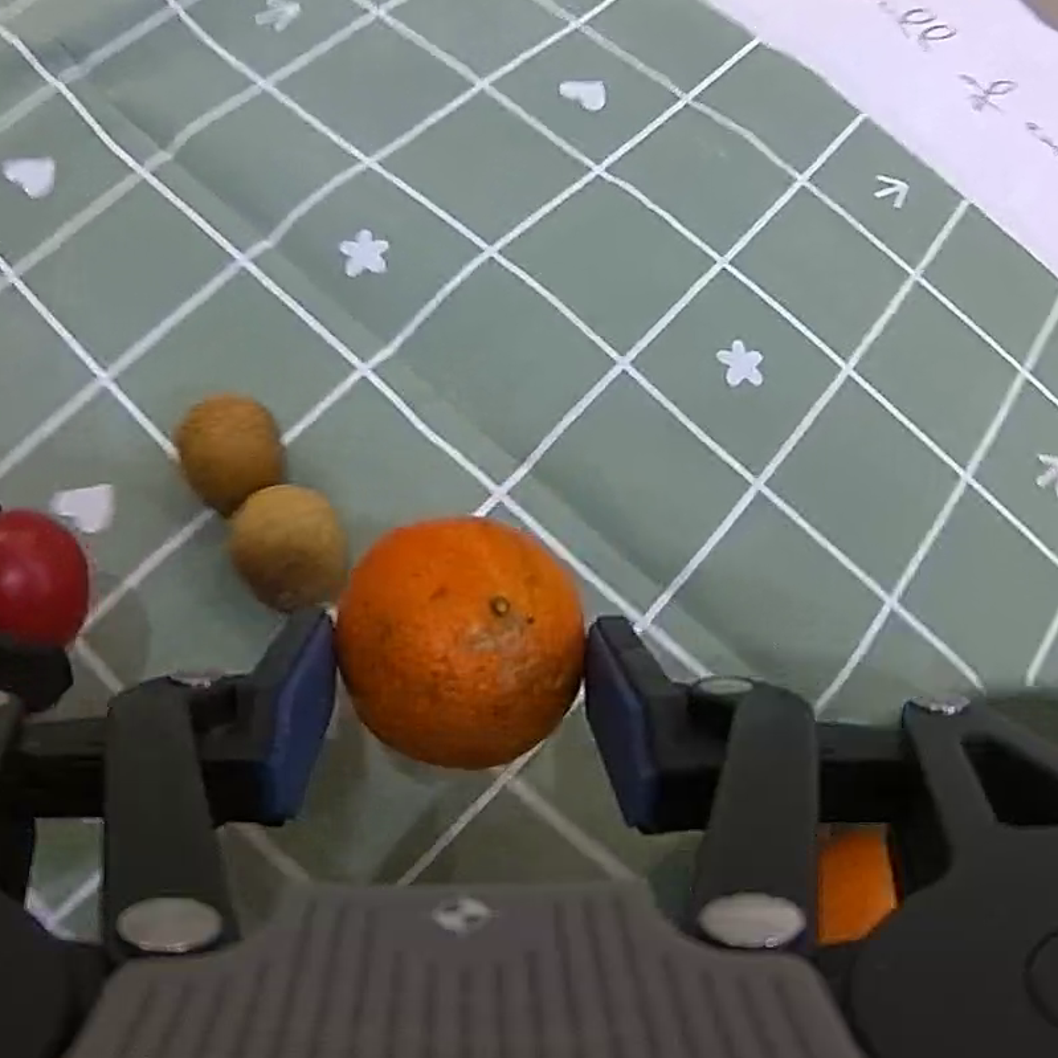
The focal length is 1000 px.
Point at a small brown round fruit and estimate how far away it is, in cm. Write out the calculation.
Location: (231, 450)
Edges: (198, 402), (257, 490)
Apparent size = √((257 − 198)² + (490 − 402)²) = 106 px
Actual size ≈ 2.5 cm
Depth = focal length × actual size ÷ apparent size = 1000 × 2.5 ÷ 106 = 23.6 cm
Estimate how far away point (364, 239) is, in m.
0.273
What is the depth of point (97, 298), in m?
0.260
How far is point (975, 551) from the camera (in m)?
0.251
